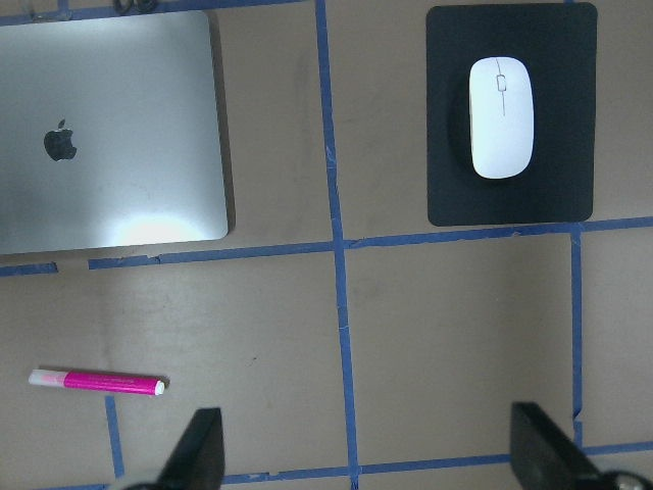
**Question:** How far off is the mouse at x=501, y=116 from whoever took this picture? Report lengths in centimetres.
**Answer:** The z-distance from the camera to the mouse at x=501, y=116 is 43.7 centimetres.

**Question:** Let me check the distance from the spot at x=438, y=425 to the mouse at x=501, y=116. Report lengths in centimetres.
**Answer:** The mouse at x=501, y=116 lies at a distance from the spot at x=438, y=425 of about 31.5 centimetres.

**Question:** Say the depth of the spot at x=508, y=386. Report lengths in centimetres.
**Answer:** The spot at x=508, y=386 is at a depth of 49.1 centimetres.

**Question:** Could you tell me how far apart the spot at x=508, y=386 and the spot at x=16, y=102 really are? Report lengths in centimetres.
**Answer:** The Euclidean distance from the spot at x=508, y=386 to the spot at x=16, y=102 measures 56.0 centimetres.

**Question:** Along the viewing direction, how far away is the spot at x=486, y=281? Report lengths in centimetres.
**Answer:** Relative to the camera, the spot at x=486, y=281 sits at a depth of 47.8 centimetres.

